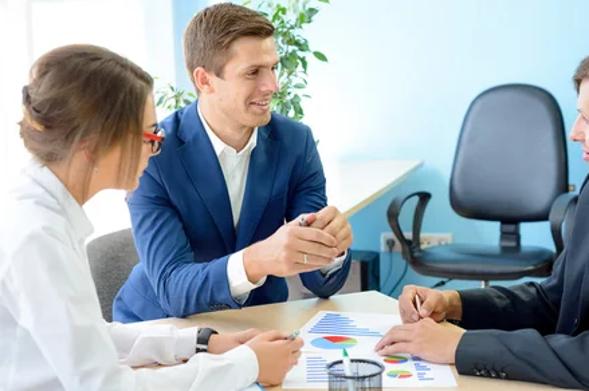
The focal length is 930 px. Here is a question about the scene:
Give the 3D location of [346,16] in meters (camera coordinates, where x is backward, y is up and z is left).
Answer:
(-4.47, 0.86, -0.25)

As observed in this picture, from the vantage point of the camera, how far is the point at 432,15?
4.35 meters

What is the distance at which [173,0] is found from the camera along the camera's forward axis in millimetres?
4279

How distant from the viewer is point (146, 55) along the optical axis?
4.23 m

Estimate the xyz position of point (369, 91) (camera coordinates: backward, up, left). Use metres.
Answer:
(-4.50, 0.50, -0.36)

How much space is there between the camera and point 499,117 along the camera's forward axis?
402 centimetres

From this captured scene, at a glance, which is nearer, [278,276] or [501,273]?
[278,276]

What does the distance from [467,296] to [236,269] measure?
51cm

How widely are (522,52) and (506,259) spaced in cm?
105

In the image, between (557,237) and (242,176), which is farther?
(557,237)

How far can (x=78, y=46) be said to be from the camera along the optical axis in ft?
5.07

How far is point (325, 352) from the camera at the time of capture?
5.98ft

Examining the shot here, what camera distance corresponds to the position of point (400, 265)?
4584 millimetres

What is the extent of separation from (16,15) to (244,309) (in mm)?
1705

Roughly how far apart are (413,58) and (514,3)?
517mm

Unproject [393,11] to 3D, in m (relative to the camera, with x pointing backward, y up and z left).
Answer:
(-4.40, 0.87, -0.47)

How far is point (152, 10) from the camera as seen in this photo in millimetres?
4217

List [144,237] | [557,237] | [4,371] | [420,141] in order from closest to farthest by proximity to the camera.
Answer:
1. [4,371]
2. [144,237]
3. [557,237]
4. [420,141]

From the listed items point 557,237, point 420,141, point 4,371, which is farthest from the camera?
point 420,141

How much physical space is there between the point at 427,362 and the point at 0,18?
2191 millimetres

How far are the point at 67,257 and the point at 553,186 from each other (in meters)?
2.85

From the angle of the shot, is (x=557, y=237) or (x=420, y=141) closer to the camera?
(x=557, y=237)

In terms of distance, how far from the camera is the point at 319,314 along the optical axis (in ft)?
6.88
